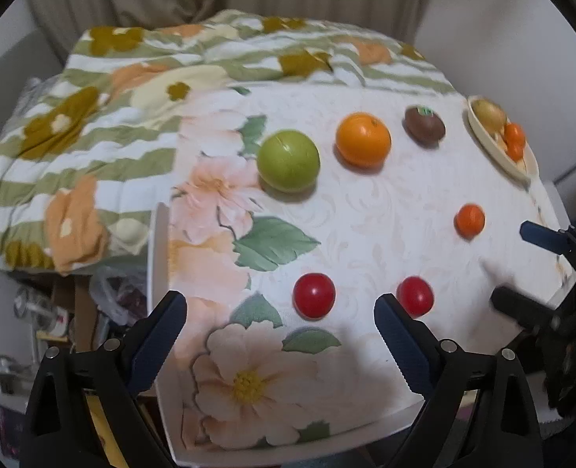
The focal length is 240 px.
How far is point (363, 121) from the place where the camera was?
209 mm

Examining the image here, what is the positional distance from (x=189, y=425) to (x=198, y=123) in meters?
0.302

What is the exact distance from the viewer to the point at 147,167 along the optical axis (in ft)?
1.464

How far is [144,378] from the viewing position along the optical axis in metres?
0.063

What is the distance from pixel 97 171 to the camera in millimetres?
425

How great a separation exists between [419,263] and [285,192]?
0.472ft

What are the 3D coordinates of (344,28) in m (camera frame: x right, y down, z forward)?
(0.294, -1.034, 0.874)

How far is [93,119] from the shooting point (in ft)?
1.607

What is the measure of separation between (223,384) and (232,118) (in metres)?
0.271

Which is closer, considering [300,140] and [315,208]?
[300,140]

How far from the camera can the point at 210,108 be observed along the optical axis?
10.42 inches

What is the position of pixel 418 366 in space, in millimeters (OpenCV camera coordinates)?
(47, 48, 68)

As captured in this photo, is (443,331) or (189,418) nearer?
(189,418)

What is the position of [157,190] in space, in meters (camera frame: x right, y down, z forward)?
(-0.261, -0.086, 0.432)

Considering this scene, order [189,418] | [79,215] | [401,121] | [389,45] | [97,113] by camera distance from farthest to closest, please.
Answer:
[389,45] → [97,113] → [79,215] → [401,121] → [189,418]

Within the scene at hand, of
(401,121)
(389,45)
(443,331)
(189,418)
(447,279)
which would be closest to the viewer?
(189,418)

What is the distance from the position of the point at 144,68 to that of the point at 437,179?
83.5 centimetres

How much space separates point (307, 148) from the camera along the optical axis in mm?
191

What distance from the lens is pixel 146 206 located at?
0.427m

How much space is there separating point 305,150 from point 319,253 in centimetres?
8.6

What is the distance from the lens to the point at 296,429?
0.129 meters

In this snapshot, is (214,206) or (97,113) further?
(97,113)

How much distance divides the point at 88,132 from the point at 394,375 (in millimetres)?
828
